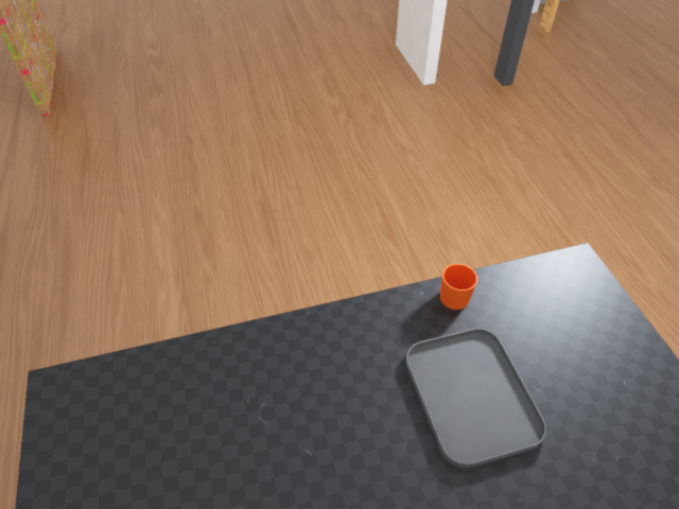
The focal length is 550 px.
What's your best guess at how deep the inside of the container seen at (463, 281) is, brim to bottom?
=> about 0.061 metres
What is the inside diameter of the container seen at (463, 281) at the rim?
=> about 0.059 metres
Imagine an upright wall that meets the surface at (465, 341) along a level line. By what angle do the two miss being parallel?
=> about 89 degrees
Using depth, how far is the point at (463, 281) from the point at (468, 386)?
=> about 0.210 metres
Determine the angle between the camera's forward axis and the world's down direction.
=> about 41 degrees
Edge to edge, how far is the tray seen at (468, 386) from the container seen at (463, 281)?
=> about 0.053 metres
